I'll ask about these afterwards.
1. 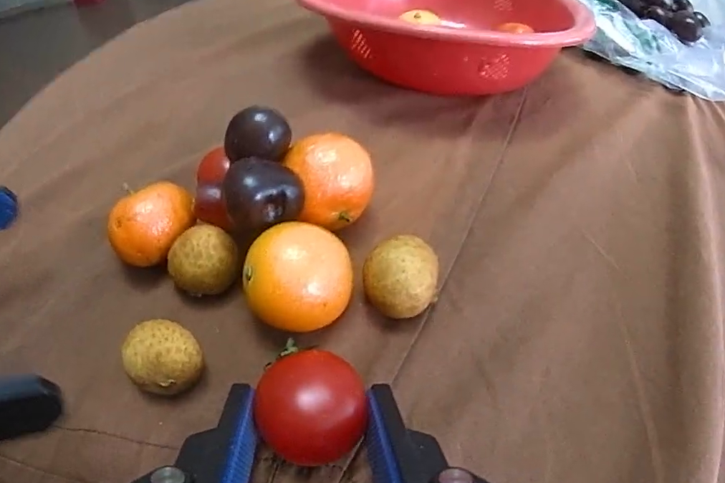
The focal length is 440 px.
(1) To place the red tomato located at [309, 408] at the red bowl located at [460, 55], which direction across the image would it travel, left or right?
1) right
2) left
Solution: 1)
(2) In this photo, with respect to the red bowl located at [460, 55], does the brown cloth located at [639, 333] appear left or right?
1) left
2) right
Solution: 2)
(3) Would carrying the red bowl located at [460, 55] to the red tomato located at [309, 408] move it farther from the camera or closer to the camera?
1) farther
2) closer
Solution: 2)
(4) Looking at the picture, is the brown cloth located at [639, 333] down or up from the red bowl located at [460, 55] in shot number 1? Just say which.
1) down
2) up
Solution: 1)
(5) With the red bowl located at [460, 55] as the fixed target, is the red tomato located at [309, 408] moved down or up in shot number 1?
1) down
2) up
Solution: 2)
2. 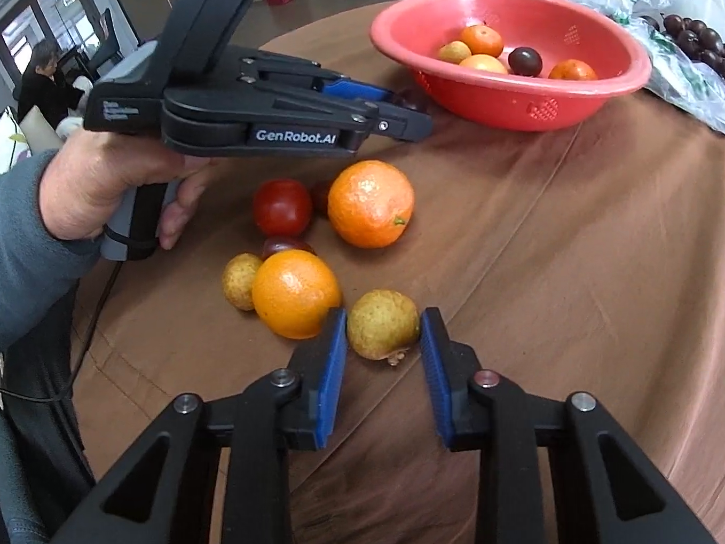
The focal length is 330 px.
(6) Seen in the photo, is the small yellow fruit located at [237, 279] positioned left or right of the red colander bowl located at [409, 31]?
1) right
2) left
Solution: 2)
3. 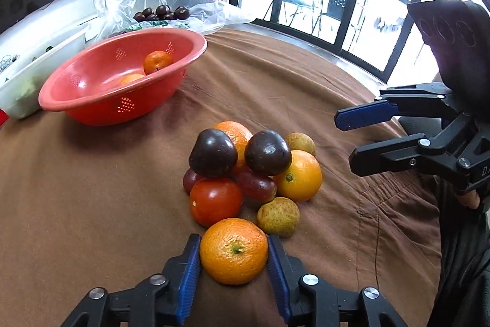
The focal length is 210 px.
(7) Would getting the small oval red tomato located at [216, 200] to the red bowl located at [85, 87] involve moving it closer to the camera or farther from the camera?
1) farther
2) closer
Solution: 1)
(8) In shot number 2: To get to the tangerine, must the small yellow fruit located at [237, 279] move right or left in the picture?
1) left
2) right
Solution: 2)
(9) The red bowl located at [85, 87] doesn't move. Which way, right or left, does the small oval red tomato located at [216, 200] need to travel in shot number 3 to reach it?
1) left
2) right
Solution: 1)
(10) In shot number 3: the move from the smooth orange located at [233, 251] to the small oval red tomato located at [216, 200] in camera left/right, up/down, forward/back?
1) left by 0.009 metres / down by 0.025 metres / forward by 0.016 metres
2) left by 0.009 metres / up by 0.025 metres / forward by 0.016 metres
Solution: 2)
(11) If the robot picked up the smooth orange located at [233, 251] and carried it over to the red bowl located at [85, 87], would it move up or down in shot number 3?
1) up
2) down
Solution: 1)
